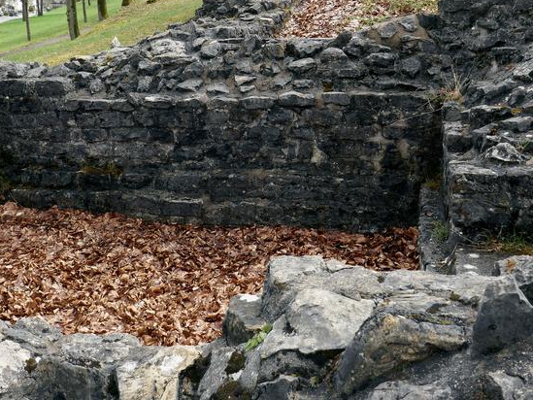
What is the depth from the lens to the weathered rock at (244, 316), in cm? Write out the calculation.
Edges: (239, 294), (239, 344)
Actual span across the view ≈ 27.4 cm
Span in the image = 344 − 294 = 50 px
Focal length ≈ 560 px
Depth = focal length × actual span / span in the image = 560 × 27.4 / 50 = 306.9 cm
